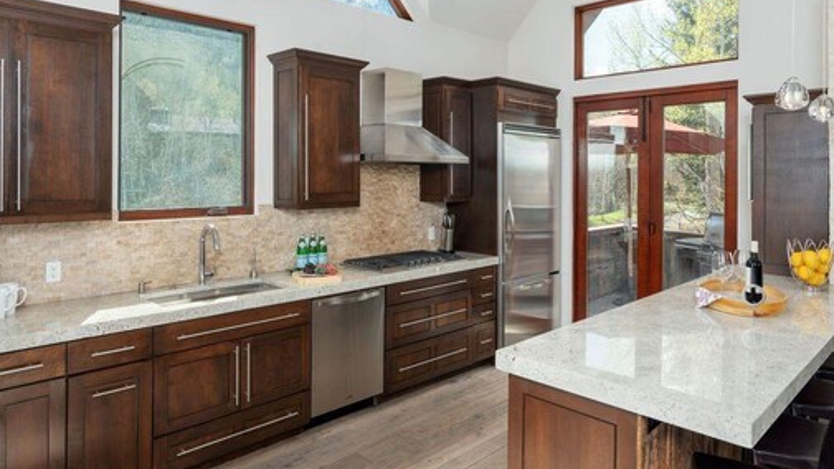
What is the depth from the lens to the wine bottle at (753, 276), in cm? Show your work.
Edges: (753, 241), (753, 305)
Physical size across the view ≈ 30.8 cm
Size in pixels = 305 - 241 = 64 px
Focal length ≈ 550 px
Distance from the camera = focal length * physical size / size in pixels = 550 * 30.8 / 64 = 264.7 cm
